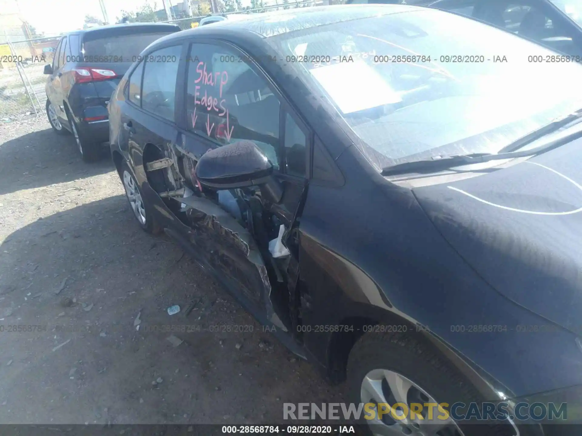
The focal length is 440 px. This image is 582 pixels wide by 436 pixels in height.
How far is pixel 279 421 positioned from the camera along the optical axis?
90.8 inches

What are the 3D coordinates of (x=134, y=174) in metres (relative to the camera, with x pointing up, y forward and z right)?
(0.37, 3.74, -1.34)

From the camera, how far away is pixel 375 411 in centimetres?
178

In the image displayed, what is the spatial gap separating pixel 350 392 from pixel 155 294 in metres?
2.05

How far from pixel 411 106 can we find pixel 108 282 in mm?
2875

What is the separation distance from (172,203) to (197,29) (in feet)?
3.88

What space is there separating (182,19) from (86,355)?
1444 centimetres

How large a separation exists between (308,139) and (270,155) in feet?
1.00

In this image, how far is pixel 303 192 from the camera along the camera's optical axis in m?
1.82

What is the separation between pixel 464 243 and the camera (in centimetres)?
138

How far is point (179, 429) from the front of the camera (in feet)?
7.67

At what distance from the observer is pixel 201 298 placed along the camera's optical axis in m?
3.31

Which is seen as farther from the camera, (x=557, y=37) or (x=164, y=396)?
(x=557, y=37)

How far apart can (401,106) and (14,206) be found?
5303 mm

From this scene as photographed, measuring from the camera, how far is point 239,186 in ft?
6.09

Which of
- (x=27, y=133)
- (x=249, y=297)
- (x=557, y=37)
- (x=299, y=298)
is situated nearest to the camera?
(x=299, y=298)

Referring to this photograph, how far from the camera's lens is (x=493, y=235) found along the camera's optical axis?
4.52 ft

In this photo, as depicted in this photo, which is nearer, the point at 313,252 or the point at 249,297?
the point at 313,252

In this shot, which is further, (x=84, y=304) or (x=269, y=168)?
(x=84, y=304)

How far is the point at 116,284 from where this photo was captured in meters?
3.63

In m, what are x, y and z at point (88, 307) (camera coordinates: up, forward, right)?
(-0.70, 3.41, -1.58)

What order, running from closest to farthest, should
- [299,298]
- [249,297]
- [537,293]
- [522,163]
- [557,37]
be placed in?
1. [537,293]
2. [522,163]
3. [299,298]
4. [249,297]
5. [557,37]

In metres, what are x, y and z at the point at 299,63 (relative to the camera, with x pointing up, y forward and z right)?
(0.70, 1.97, 0.04)
